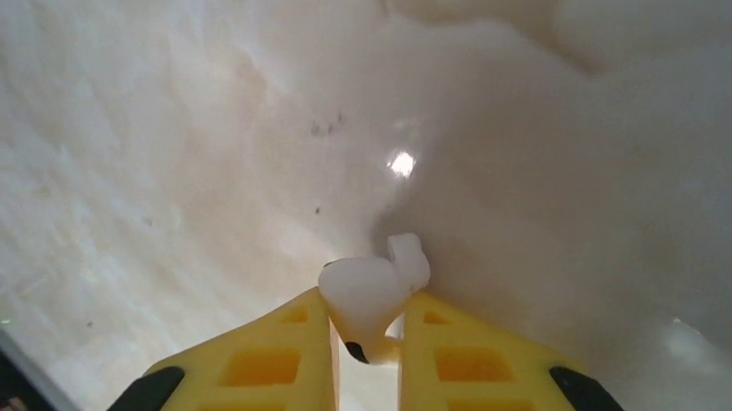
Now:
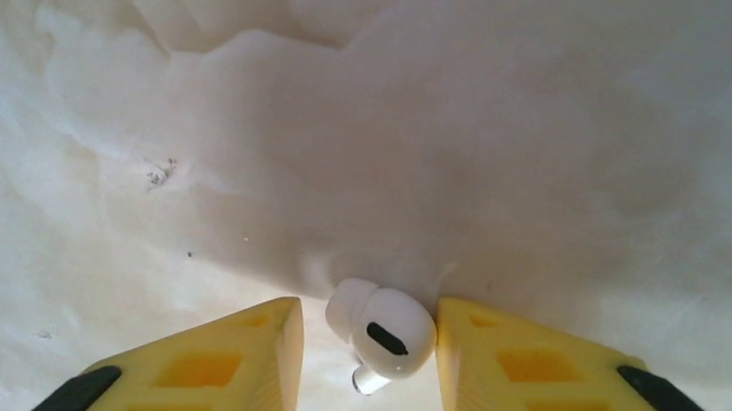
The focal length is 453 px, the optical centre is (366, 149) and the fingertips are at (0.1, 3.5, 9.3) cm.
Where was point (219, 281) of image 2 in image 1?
[335, 244]
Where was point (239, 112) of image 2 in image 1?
[439, 99]
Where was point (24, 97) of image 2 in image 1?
[218, 4]
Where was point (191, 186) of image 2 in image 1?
[350, 149]
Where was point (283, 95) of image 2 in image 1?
[498, 100]
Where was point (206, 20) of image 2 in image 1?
out of view
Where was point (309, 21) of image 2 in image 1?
[571, 34]
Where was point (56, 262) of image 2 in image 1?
[183, 164]
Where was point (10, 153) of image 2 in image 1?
[182, 50]
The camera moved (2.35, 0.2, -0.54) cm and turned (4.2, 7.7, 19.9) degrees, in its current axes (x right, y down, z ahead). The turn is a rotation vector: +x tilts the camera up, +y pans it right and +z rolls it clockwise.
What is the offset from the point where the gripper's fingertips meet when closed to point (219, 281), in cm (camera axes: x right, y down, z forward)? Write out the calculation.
Same point in image 1: (335, 244)
Lens distortion: small
Without the rotation = (335, 244) rotated by (-4.2, -7.7, -19.9) degrees = (314, 296)
Parallax in x = 314 - 219 = 95 px
Pixels from centre = 314 - 366 = -52 px
Depth = (focal length * move right - pixels from centre * move ahead) / parallax = (453 * 2.35 - (-52) * (-0.54)) / 95 = (1064.55 - 28.08) / 95 = 1036.47 / 95 = 10.9 cm
Right of the camera = (x - centre x) * depth / focal length = (219 - 366) * 10.9 / 453 = -3.5 cm
Down from the camera = (y - centre y) * depth / focal length = (281 - 149) * 10.9 / 453 = 3.2 cm
From the fingertips = (right, down, depth) - fingertips = (-3.5, 3.2, 10.9) - (0.1, 3.5, 9.3) = (-3.6, -0.3, 1.6) cm
Between the fingers? maybe
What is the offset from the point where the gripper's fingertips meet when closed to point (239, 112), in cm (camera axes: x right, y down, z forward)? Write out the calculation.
Same point in image 1: (439, 99)
Lens distortion: small
Without the rotation = (439, 99) rotated by (-4.2, -7.7, -19.9) degrees = (363, 121)
Parallax in x = 363 - 239 = 124 px
Pixels from centre = 363 - 366 = -3 px
Depth = (focal length * move right - pixels from centre * move ahead) / parallax = (453 * 2.35 - (-3) * (-0.54)) / 124 = (1064.55 - 1.62) / 124 = 1062.93 / 124 = 8.6 cm
Right of the camera = (x - centre x) * depth / focal length = (239 - 366) * 8.6 / 453 = -2.4 cm
Down from the camera = (y - centre y) * depth / focal length = (112 - 149) * 8.6 / 453 = -0.7 cm
From the fingertips = (right, down, depth) - fingertips = (-2.4, -0.7, 8.6) - (0.1, 3.5, 9.3) = (-2.5, -4.2, -0.7) cm
Between the fingers? no
